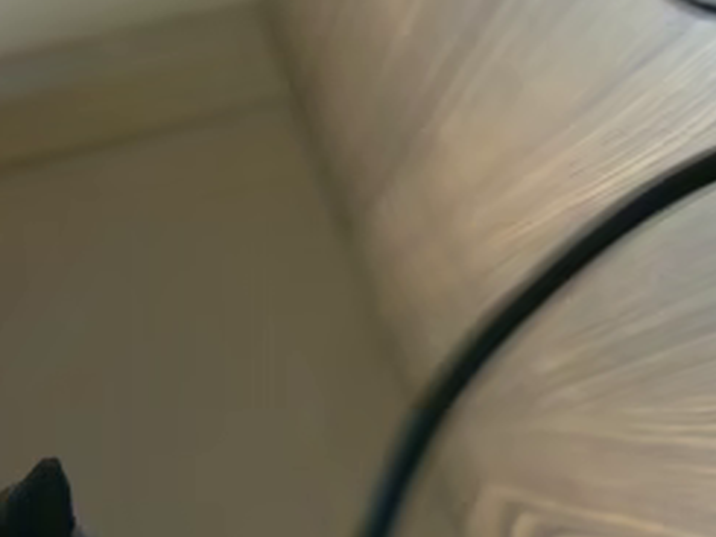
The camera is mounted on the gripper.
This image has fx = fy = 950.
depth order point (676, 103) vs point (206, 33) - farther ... Point (206, 33)
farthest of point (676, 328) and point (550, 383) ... Point (550, 383)
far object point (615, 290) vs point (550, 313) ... Point (550, 313)
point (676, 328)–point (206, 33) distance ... 0.669 metres
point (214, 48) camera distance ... 1.008 metres
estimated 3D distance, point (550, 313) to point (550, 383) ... 0.064 metres
